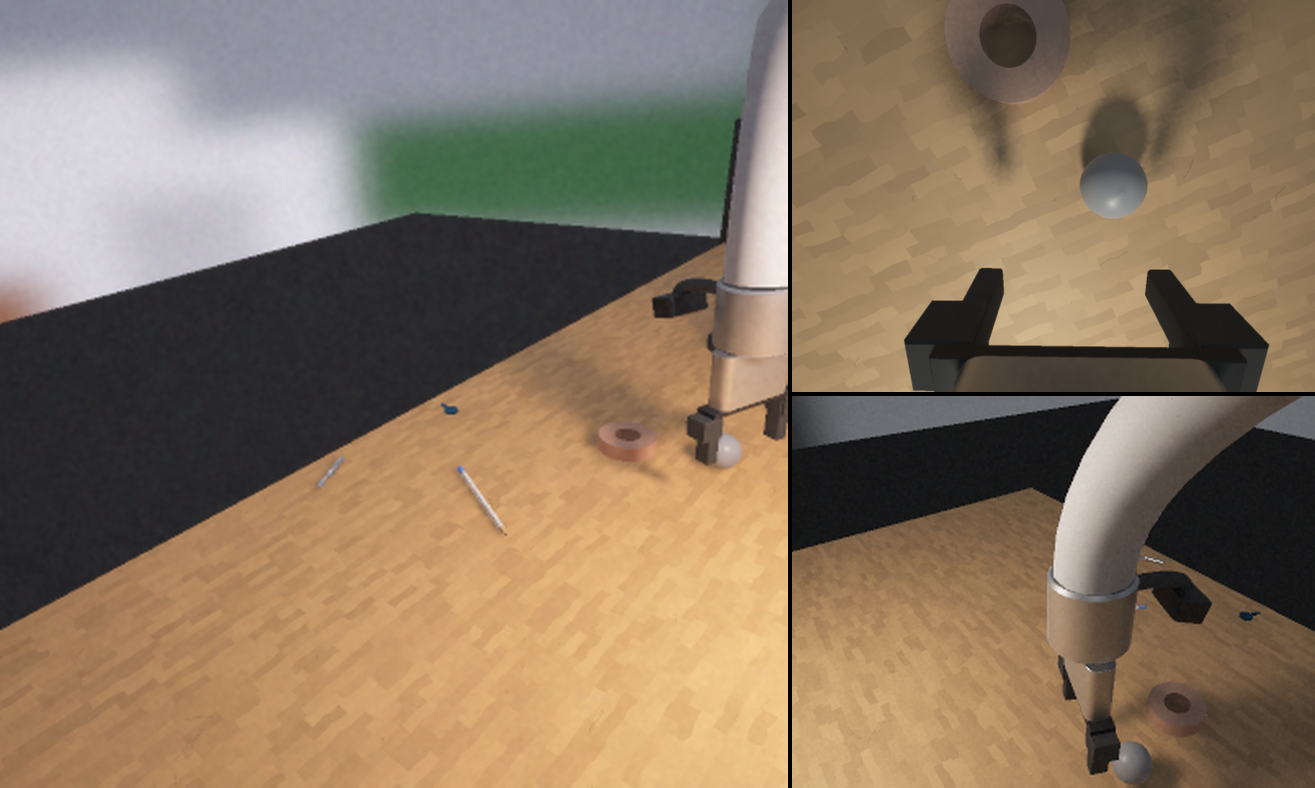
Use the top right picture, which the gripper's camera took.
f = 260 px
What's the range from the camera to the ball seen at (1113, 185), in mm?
About 149mm.

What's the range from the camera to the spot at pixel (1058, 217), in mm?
About 198mm.

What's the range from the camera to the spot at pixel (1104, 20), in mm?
About 162mm.

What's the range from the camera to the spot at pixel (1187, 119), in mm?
About 180mm.

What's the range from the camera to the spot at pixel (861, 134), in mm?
About 177mm.

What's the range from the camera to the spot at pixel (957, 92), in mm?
About 171mm.

